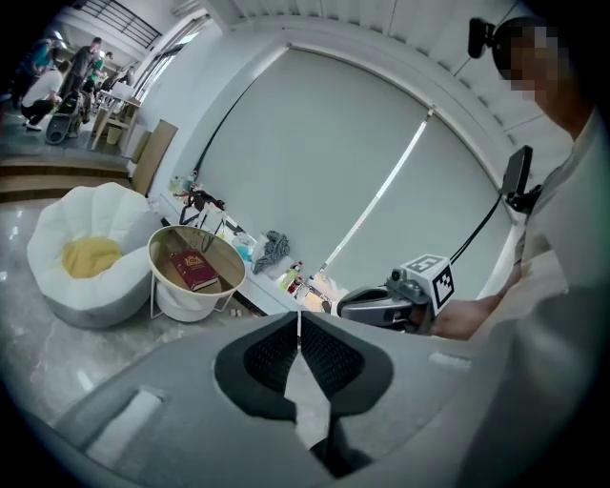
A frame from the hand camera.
Measured point to point, the surface at (209, 161) and the book at (193, 270) are 135.2 centimeters apart.
The book at (193, 270) lies at roughly 58.0 centimeters from the camera.
Along the camera's viewing axis, the surface at (250, 115) is 113.9 centimeters out.
From the viewpoint of this photo, the surface at (359, 182) is 106.0 centimeters away.
